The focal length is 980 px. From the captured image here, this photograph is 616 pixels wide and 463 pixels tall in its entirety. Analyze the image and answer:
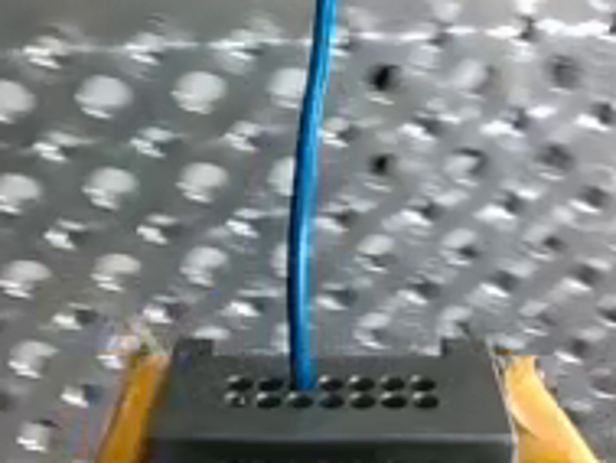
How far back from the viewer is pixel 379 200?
22.3 cm

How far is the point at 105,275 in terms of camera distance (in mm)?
220

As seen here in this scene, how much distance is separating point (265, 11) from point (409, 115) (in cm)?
3.9

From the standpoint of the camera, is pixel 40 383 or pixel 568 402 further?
pixel 568 402

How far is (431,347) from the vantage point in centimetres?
23.8

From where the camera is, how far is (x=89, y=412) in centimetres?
23.2

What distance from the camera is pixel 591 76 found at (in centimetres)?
21.9

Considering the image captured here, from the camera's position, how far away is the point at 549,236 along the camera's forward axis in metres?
0.232

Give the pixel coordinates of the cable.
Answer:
(311, 161)

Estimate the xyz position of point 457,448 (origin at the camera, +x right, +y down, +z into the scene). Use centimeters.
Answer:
(1.6, 2.3, 10.4)

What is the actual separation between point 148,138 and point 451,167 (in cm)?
6.8

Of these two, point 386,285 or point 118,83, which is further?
point 386,285

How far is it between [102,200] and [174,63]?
0.034 m

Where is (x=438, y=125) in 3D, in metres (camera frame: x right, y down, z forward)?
(0.029, -0.024, 0.219)

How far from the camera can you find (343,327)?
0.765 ft

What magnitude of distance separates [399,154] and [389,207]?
0.012 metres

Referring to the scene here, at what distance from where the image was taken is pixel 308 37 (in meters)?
0.208
